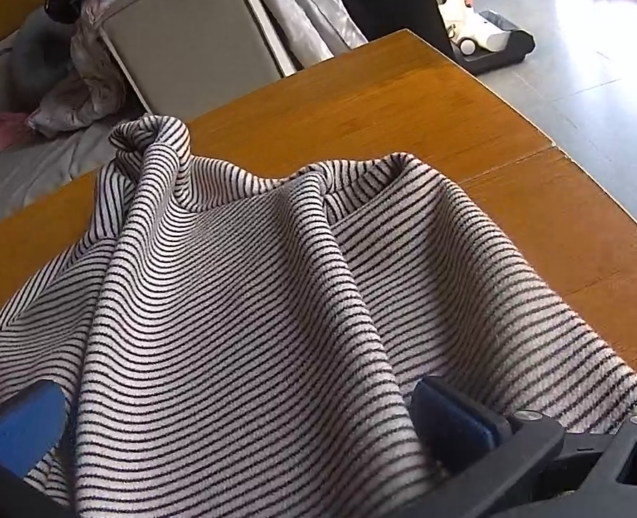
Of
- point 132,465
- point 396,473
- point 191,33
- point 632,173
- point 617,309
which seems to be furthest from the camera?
point 632,173

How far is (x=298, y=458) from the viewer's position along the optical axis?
0.426 ft

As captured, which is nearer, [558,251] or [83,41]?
[558,251]

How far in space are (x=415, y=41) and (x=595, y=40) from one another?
58.68 inches

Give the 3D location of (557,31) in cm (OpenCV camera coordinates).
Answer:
(88.1, -79.6, 165.9)

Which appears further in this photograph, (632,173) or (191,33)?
(632,173)

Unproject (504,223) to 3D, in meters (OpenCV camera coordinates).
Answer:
(0.078, -0.015, 0.215)

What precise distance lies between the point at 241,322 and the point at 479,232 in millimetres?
84

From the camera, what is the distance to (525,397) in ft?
0.388

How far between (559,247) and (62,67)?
140.9 centimetres

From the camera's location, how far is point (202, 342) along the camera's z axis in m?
0.174

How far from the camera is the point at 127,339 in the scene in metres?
0.171

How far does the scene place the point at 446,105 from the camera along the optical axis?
12.23 inches

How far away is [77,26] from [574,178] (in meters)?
0.893

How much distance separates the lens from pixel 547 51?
5.101 ft

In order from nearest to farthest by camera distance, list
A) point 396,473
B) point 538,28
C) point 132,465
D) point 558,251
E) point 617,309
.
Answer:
point 396,473
point 132,465
point 617,309
point 558,251
point 538,28

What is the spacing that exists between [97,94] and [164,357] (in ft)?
2.852

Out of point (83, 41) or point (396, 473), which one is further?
point (83, 41)

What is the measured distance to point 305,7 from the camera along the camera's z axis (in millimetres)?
992

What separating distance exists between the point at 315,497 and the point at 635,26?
1.971 m

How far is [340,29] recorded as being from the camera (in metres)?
1.069

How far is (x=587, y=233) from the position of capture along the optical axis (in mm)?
192

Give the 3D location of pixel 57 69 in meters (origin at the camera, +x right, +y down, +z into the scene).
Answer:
(-0.688, -0.519, 1.255)
